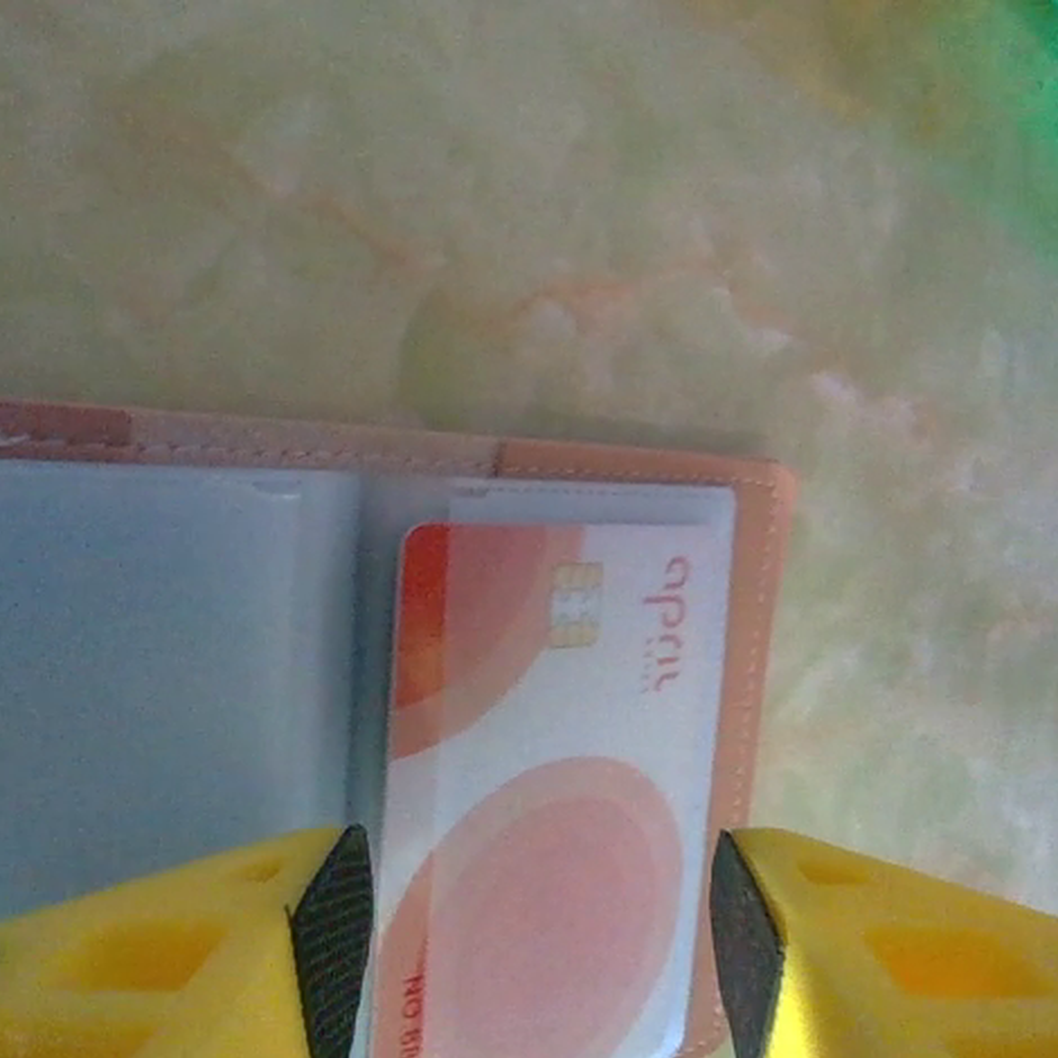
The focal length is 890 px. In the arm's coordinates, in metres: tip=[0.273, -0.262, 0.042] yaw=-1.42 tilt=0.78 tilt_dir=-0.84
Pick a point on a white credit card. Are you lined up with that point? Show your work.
White credit card: at (554, 766)
Going straight down, the gripper lands at: (457, 772)
Offset right in the picture: about 0.016 m
Offset up in the picture: about -0.002 m
Picture right, in the arm's axes = (cos(yaw), sin(yaw)) = (cos(-1.42), sin(-1.42)) = (0.150, -0.989)
Picture up, in the arm's axes = (-sin(yaw), cos(yaw)) = (0.989, 0.150)
Move = offset right * picture right + offset up * picture up = 0.016 * (0.150, -0.989) + (-0.002) * (0.989, 0.150) = (0.000, -0.016) m
Goal = tip + move = (0.273, -0.262) + (0.000, -0.016) = (0.273, -0.278) m
Distance to move = sqrt(0.000^2 + (-0.016)^2) = 0.016 m
Lined up (within 0.02 m)? 0.016 < 0.02, so yes
